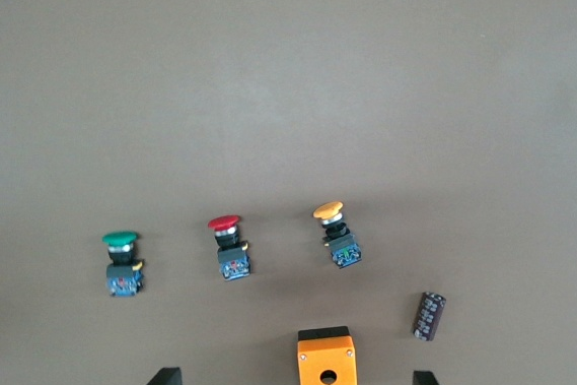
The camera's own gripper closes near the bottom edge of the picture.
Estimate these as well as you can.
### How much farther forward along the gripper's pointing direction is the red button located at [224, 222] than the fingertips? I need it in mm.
Still 326 mm.

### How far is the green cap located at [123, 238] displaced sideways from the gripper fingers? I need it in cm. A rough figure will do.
Around 24 cm left.

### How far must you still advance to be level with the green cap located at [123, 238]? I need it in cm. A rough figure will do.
The green cap located at [123, 238] is 32 cm ahead.

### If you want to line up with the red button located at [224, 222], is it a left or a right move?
Easy: left.

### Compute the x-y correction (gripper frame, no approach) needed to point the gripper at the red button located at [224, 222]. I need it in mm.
To center the red button located at [224, 222] on the tool axis, the gripper moves 112 mm left and 40 mm up.

